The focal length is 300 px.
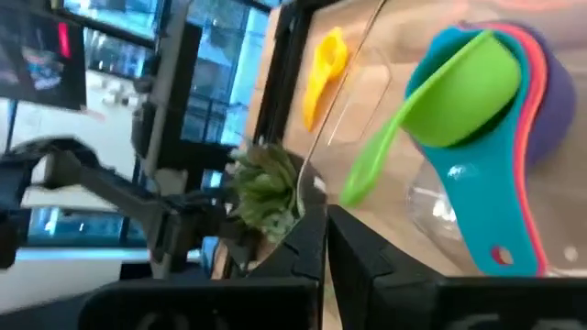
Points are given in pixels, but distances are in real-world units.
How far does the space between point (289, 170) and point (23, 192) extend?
1.273 ft

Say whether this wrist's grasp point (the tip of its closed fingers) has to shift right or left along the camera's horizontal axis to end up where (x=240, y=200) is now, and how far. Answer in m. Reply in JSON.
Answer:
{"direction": "left", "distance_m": 0.084}

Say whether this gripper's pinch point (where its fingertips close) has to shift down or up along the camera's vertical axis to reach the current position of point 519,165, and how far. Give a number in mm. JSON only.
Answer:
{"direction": "up", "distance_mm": 19}

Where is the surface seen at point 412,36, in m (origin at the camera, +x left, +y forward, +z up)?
(-0.111, 0.293, 0.128)

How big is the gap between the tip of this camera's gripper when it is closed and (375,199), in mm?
204

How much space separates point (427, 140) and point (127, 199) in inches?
17.43

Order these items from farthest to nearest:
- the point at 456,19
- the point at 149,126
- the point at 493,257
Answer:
the point at 149,126 > the point at 456,19 > the point at 493,257

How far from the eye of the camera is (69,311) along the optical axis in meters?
2.394

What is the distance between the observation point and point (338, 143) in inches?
14.27

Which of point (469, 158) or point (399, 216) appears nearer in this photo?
point (469, 158)

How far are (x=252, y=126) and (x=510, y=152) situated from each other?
0.496 m

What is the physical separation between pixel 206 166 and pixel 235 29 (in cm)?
271.4

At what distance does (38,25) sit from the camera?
2.114 feet

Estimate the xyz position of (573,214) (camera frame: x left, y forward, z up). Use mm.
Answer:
(-159, 172, -28)

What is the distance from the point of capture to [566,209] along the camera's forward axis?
175 millimetres

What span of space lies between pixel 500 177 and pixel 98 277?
3524 millimetres

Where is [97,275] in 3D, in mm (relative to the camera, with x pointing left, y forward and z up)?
(1932, 2828, -1047)

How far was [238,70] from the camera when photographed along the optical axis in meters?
3.134

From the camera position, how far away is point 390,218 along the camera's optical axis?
282mm

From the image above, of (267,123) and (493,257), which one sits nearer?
(493,257)

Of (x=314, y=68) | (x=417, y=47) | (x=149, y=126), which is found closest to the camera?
(x=417, y=47)

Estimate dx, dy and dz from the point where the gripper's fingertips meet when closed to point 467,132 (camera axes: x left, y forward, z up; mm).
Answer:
(-78, 48, 36)

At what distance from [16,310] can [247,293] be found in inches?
137.94

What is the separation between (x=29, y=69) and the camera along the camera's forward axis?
2.576 feet

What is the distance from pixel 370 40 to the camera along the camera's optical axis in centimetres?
34.4

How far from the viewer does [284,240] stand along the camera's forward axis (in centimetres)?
7.5

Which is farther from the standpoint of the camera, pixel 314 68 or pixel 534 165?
pixel 314 68
